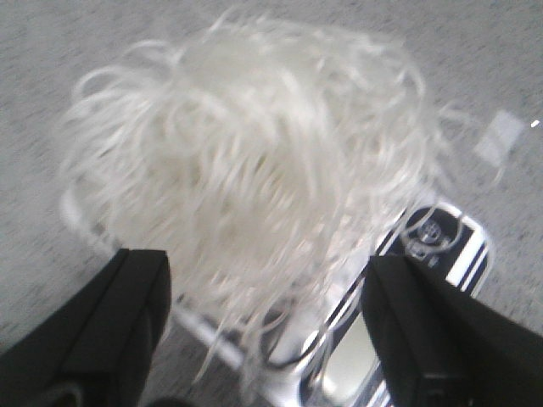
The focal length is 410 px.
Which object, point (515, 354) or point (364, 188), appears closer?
point (515, 354)

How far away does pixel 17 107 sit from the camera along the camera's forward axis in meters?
0.26

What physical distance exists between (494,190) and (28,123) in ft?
0.98

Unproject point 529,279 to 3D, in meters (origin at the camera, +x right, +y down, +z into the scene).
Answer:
(0.155, 0.057, 0.253)

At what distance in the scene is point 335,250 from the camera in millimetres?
211

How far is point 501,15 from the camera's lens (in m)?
0.34

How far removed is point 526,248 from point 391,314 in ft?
0.71

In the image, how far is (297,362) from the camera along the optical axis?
0.20 meters

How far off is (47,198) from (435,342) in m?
0.23

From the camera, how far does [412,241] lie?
229mm

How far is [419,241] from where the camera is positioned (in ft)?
0.76

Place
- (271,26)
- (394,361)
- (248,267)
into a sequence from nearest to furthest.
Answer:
1. (394,361)
2. (248,267)
3. (271,26)

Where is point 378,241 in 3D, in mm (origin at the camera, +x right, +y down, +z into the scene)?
(57, 30, 223)

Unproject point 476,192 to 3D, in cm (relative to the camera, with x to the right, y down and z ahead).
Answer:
(13.3, 0.5, 27.3)

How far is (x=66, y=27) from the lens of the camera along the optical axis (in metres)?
0.29

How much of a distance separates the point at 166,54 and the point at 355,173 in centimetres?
15.8

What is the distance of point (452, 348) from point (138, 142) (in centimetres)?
18.7

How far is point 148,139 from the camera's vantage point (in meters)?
0.22

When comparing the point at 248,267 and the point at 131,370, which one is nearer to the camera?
the point at 131,370

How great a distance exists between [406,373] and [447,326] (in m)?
0.01

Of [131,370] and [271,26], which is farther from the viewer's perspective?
[271,26]

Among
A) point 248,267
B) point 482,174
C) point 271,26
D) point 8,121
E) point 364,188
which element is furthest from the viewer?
point 271,26

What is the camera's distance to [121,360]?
0.07m
